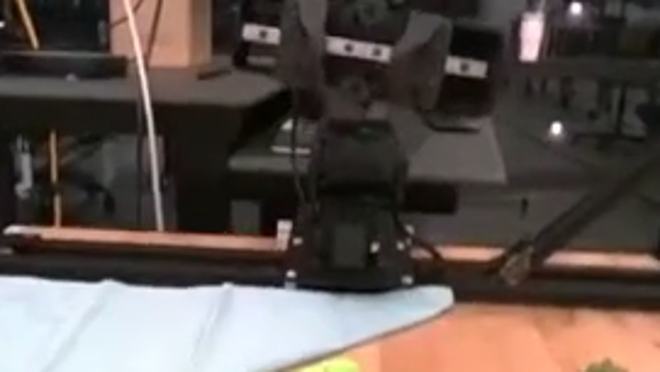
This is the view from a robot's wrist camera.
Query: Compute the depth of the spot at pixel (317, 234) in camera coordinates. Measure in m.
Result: 0.780 meters or so.
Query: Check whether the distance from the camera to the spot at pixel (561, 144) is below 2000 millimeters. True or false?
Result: False.
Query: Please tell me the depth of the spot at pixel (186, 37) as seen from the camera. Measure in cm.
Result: Estimated at 130.1 centimeters.
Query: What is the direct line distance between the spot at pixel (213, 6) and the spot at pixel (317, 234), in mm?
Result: Estimated: 704 millimeters.
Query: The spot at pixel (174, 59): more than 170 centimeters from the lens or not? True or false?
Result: False.
